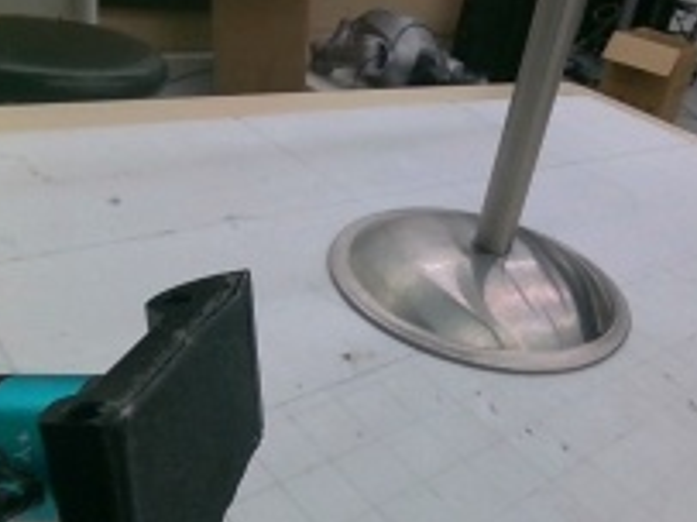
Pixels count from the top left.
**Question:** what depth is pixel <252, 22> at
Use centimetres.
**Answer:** approximately 233.2 cm

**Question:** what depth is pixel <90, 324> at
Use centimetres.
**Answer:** approximately 29.2 cm

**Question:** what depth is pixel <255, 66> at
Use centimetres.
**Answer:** approximately 239.0 cm

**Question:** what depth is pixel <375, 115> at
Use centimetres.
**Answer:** approximately 56.2 cm

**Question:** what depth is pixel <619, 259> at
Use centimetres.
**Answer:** approximately 41.1 cm

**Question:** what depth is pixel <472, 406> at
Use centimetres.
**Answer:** approximately 27.9 cm

